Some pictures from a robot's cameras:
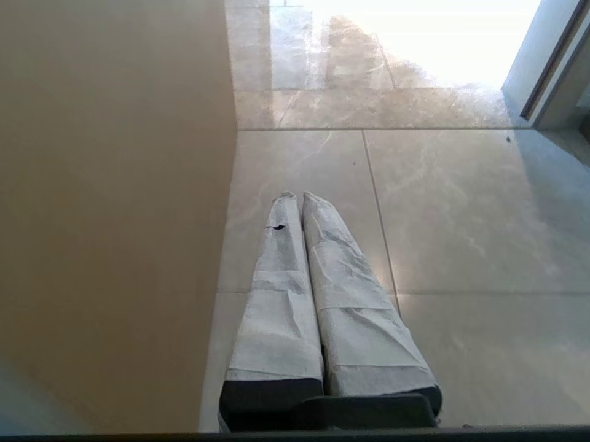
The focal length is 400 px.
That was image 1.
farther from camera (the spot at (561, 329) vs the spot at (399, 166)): the spot at (399, 166)
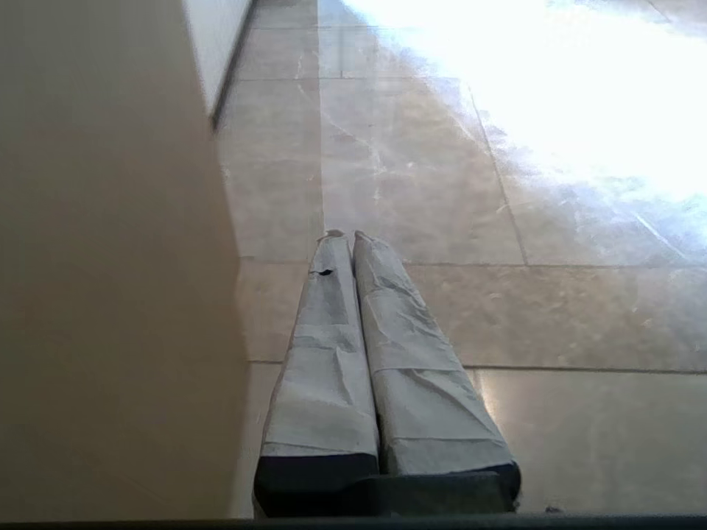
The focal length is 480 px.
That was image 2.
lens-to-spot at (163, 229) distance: 43.0 centimeters
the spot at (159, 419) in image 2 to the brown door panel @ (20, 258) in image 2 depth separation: 19.2 centimeters
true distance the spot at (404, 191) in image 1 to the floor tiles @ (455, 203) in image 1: 13.3 centimeters
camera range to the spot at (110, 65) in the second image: 32.9 centimeters
